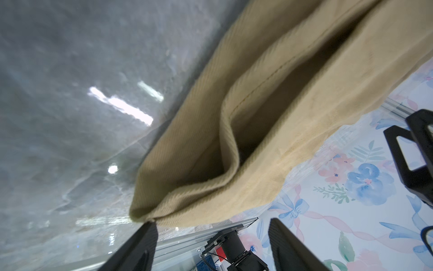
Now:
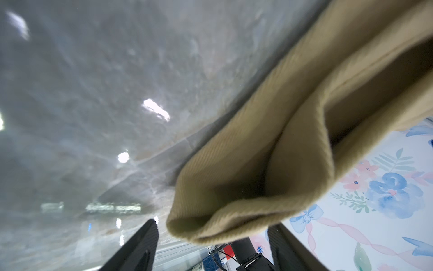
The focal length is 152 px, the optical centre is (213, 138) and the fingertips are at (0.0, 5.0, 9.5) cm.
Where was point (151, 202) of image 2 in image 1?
[120, 199]
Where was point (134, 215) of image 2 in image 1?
[105, 211]
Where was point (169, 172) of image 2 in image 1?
[130, 170]
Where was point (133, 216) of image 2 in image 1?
[104, 213]
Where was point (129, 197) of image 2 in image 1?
[96, 194]
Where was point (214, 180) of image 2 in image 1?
[171, 174]
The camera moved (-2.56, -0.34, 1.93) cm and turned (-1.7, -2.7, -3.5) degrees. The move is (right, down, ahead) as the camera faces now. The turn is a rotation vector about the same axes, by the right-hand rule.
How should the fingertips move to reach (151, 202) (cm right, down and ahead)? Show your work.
Same point in image 1: (120, 199)
Lens distortion: small
Without the rotation = (120, 199) rotated by (1.7, 2.7, 3.5) degrees = (127, 187)
Disparity in x = 127 − 151 = -24 px
Pixels from centre = 127 − 213 = -86 px
Depth = (focal length × move right − pixels from centre × move ahead) ÷ disparity = (152 × (-2.56) − (-86) × 1.93) ÷ (-24) = (-389.12 − (-165.98)) ÷ (-24) = -223.14 ÷ (-24) = 9.3 cm
Right of the camera ≈ -3.8 cm
Down from the camera ≈ 3.7 cm
Offset = (right, down, depth) − fingertips = (-3.8, 3.7, 9.3) − (0.0, 5.0, 9.5) = (-3.8, -1.3, -0.2) cm
Between the fingers? maybe
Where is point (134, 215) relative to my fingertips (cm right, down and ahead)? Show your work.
Same point in image 1: (105, 211)
Lens distortion: small
Without the rotation = (105, 211) rotated by (1.7, 2.7, 3.5) degrees = (113, 197)
Disparity in x = 113 − 134 = -21 px
Pixels from centre = 113 − 213 = -100 px
Depth = (focal length × move right − pixels from centre × move ahead) ÷ disparity = (152 × (-2.56) − (-100) × 1.93) ÷ (-21) = (-389.12 − (-193)) ÷ (-21) = -196.12 ÷ (-21) = 9.3 cm
Right of the camera ≈ -4.8 cm
Down from the camera ≈ 4.4 cm
Offset = (right, down, depth) − fingertips = (-4.8, 4.4, 9.3) − (0.0, 5.0, 9.5) = (-4.8, -0.6, -0.2) cm
Between the fingers? maybe
